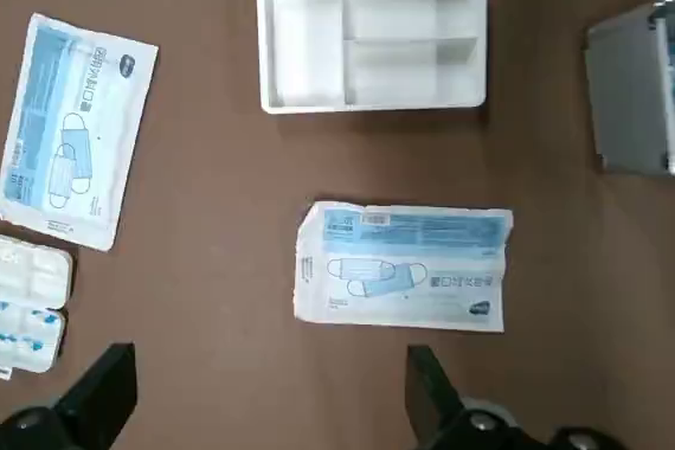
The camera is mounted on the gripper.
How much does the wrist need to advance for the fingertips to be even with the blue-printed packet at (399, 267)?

approx. 362 mm

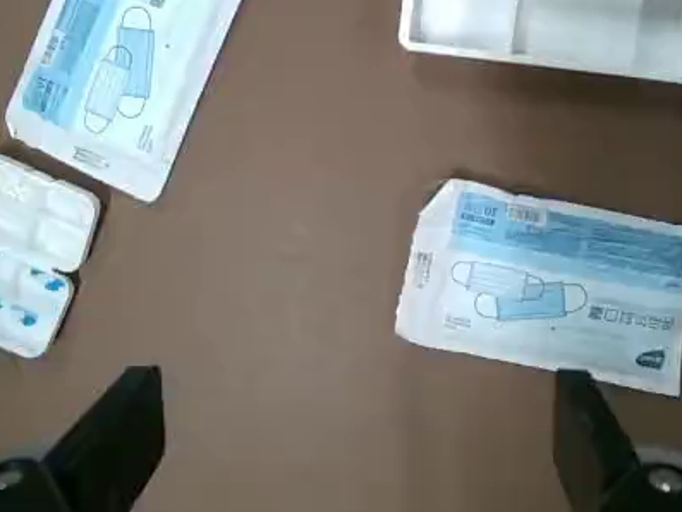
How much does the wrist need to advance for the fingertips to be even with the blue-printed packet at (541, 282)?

approx. 384 mm

